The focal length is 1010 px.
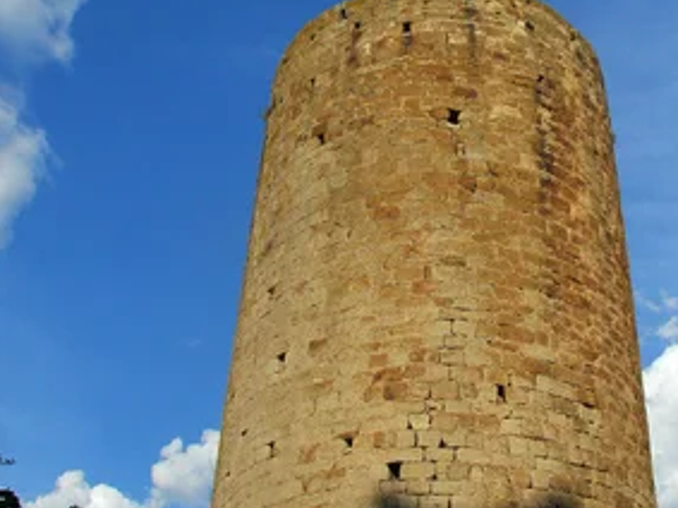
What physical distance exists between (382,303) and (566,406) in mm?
2180

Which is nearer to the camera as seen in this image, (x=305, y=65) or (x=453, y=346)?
(x=453, y=346)

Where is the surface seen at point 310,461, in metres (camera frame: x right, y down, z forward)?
(-0.27, 2.03, 10.13)

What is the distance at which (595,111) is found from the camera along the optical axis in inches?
522

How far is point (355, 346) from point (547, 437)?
2.14 meters

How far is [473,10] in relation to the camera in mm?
12721

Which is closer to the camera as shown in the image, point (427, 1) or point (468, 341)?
point (468, 341)

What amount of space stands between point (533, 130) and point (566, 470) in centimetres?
420

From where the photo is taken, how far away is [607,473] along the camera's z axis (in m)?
10.2

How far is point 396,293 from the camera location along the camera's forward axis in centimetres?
1057

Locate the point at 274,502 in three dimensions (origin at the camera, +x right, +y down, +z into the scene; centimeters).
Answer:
(-63, 247, 1033)

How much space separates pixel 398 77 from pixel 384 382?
404 cm

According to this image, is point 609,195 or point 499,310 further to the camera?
point 609,195

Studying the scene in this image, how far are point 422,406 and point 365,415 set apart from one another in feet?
1.90

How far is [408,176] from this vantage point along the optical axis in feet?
37.3

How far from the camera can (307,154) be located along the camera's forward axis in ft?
40.9

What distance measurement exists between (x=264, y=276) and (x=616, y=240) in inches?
174

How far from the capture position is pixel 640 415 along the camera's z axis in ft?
37.5

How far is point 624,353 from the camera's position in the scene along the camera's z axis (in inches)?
452

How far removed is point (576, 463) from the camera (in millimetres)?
9980

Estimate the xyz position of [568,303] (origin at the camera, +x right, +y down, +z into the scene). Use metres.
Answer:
(2.54, 0.55, 10.99)
